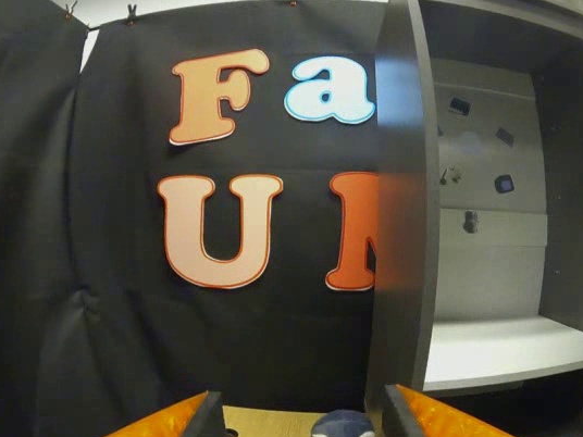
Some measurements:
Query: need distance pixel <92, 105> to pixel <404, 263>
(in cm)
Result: 99.2
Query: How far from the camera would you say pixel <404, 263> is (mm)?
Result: 432
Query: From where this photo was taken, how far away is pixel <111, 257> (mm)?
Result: 862
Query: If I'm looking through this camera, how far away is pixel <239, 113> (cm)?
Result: 88.5
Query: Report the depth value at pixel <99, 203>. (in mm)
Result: 860
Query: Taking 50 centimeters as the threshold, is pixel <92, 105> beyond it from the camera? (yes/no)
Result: Yes.
